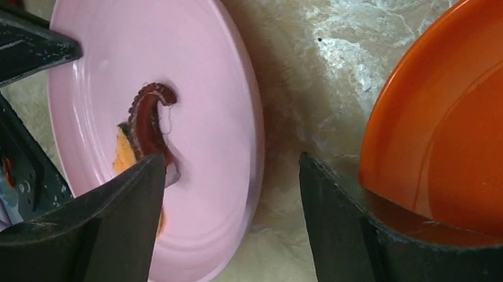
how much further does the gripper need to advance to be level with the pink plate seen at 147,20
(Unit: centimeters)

Approx. 10 centimeters.

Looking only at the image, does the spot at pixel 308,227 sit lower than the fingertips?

Yes.

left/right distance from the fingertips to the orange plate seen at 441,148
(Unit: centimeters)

Right by 7 centimeters.

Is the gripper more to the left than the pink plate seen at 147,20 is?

No.

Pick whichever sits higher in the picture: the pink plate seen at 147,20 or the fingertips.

The pink plate seen at 147,20.

